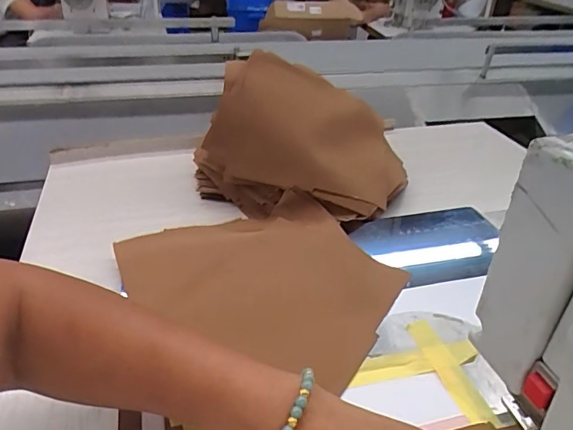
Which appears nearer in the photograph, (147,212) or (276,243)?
(276,243)

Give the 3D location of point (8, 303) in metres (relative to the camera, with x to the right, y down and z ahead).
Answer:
(-0.178, 0.057, 0.298)

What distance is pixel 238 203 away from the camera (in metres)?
0.642

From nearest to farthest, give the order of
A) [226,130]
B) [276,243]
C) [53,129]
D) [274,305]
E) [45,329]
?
[45,329] < [274,305] < [276,243] < [226,130] < [53,129]

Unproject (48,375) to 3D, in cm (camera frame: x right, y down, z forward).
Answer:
(-15.8, 10.7, 31.0)

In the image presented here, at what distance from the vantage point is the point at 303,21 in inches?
85.41

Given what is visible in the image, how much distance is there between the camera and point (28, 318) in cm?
30.6

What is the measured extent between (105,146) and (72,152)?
0.054 m

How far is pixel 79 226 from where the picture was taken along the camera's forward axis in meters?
0.616

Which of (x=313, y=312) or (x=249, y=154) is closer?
(x=313, y=312)

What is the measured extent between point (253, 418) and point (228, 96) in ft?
1.406

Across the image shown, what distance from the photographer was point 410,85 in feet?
4.229

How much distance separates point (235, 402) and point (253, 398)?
12mm

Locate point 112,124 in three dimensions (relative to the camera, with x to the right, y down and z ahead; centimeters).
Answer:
(-39.2, -20.5, 105.0)

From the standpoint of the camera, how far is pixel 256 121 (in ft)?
2.011

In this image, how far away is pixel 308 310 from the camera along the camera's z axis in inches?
18.05

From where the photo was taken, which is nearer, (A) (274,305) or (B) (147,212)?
(A) (274,305)

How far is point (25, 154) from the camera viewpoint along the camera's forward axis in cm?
106.8

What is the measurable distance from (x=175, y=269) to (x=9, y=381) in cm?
18.8

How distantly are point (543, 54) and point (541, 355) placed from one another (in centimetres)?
142.5

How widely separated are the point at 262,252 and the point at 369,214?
166mm

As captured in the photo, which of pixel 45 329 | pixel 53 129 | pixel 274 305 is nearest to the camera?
pixel 45 329

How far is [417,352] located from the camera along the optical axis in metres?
0.414
